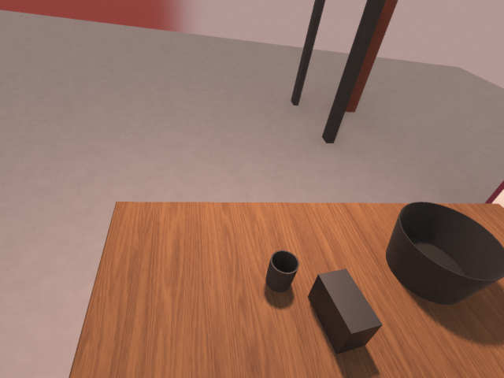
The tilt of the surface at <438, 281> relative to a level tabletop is 81°.
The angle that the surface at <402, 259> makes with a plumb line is 9°.
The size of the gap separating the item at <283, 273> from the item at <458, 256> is 6 inches.
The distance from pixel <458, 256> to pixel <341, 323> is 11 inches.
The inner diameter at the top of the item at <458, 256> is 6 inches.
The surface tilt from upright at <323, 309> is 0°.
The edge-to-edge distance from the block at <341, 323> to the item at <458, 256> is 4 inches.
